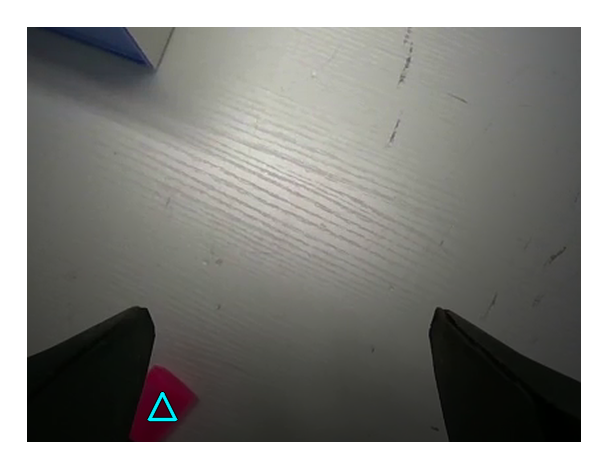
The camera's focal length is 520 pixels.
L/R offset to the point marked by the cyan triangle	6.6 centimetres to the left
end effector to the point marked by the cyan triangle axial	2.1 centimetres
